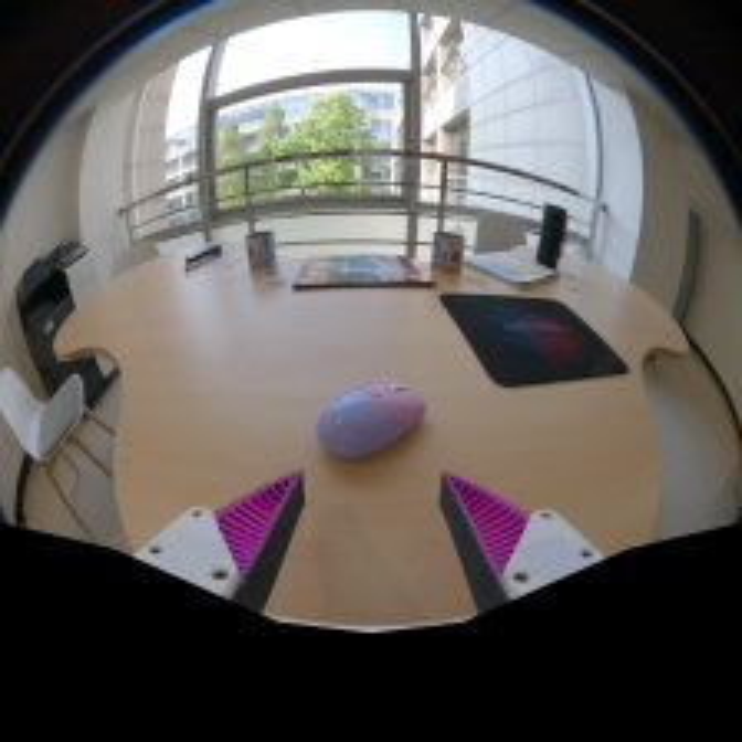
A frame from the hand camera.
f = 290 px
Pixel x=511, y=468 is 0 cm above the table.
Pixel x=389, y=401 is 3 cm above the table.
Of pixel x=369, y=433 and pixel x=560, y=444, pixel x=369, y=433 is higher.
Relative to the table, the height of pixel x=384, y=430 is 2 cm.
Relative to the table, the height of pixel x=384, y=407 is 3 cm.
